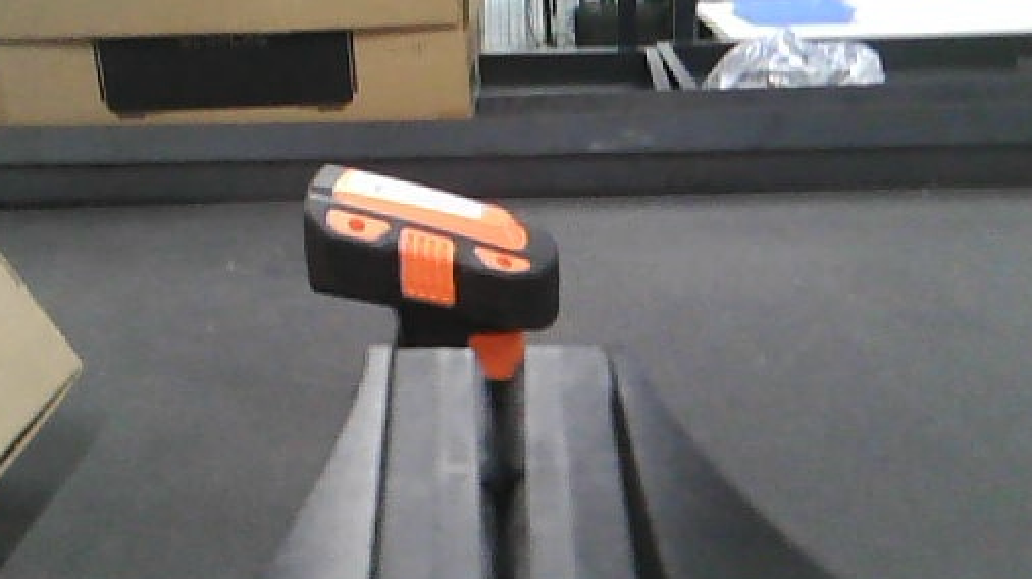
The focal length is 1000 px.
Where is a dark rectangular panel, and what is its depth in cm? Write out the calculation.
Position in the image: (227, 72)
Edges: (99, 77), (352, 66)
Size in pixels = sqrt((352 - 99)^2 + (77 - 66)^2) = 253 px
Actual size ≈ 25.0 cm
Depth = focal length * actual size / size in pixels = 1000 * 25.0 / 253 = 98.8 cm
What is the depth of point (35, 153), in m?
0.994
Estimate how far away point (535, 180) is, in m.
0.976
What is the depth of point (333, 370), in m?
0.639
